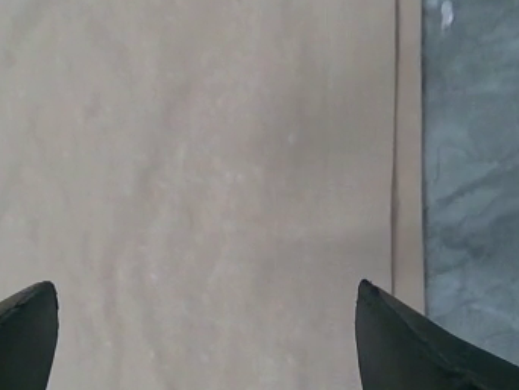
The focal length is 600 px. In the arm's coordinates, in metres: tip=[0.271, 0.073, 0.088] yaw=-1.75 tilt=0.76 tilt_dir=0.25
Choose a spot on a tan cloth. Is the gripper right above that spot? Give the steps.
Tan cloth: pixel (106, 81)
Spot straight below the gripper: (288, 235)
Gap right in the image ~ -0.072 m
Gap up in the image ~ 0.056 m
Image right, in the arm's axes = (cos(yaw), sin(yaw)) = (cos(-1.75), sin(-1.75)) = (-0.178, -0.984)
Image up, in the arm's axes = (-sin(yaw), cos(yaw)) = (0.984, -0.178)
Move = gap right * image right + gap up * image up = -0.072 * (-0.178, -0.984) + 0.056 * (0.984, -0.178) = (0.068, 0.061) m
Target = tip + move = (0.271, 0.073) + (0.068, 0.061) = (0.339, 0.134) m
Length of the move = sqrt(0.068**2 + 0.061**2) = 0.091 m
Lined up (within 0.02 m)? 0.091 >= 0.02, so no
